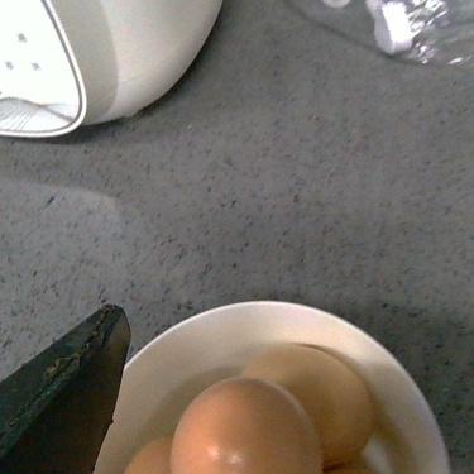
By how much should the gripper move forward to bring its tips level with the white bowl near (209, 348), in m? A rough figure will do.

0.06 m from the fingertips.

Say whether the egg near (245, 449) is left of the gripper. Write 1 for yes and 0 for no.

1

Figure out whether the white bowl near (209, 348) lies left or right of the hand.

That's left.

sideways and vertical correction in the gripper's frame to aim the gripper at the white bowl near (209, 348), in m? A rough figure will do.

Go 0.04 m to the left and 0.07 m down.

